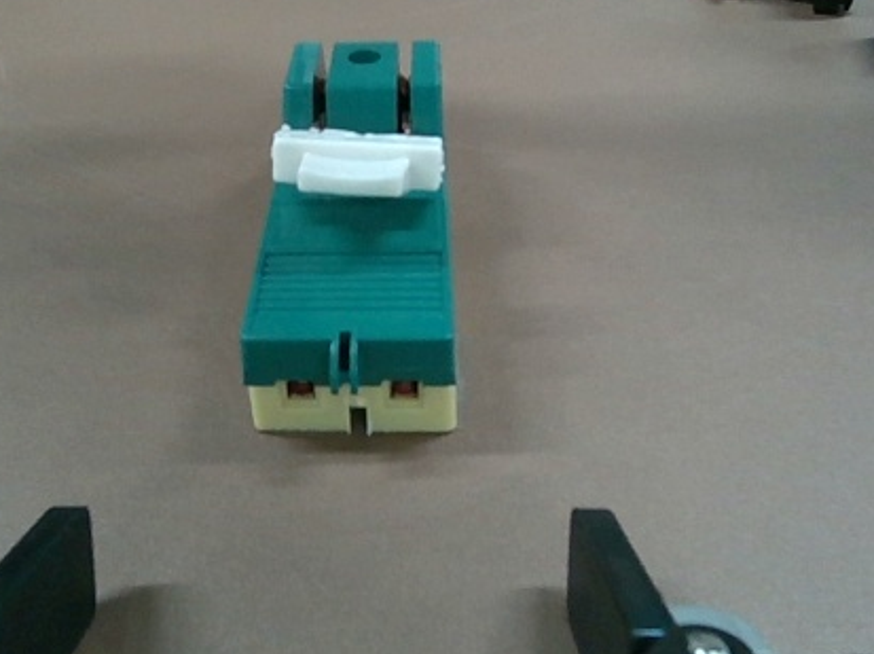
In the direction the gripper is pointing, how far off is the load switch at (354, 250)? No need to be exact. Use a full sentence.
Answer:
For the fingertips to be even with the load switch at (354, 250), the arm must advance 2 cm.
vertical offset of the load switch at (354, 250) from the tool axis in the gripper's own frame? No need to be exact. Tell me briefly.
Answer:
It's 6 cm up.
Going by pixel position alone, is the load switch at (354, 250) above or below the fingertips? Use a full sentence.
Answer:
The load switch at (354, 250) appears above the fingertips in the 2D image.
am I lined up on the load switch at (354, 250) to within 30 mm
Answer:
no
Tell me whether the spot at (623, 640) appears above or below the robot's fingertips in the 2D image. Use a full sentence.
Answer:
The spot at (623, 640) appears below the robot's fingertips in the 2D image.
